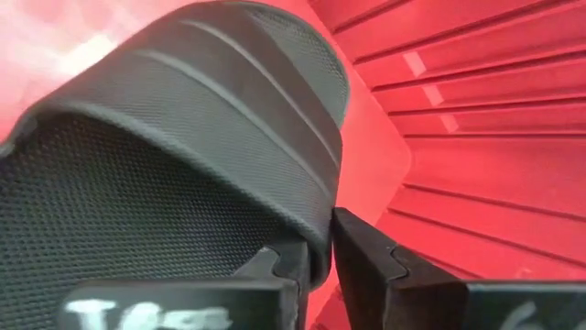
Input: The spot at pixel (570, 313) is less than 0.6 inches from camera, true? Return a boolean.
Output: False
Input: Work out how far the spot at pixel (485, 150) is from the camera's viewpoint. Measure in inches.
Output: It's 9.7 inches away.
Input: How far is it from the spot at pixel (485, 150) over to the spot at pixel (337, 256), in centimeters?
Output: About 21.4 centimeters.
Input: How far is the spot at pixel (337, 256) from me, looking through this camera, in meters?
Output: About 0.096 meters.
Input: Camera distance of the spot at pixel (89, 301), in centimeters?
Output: 3.6 centimeters from the camera.
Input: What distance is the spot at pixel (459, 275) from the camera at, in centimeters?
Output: It's about 21.7 centimeters away.
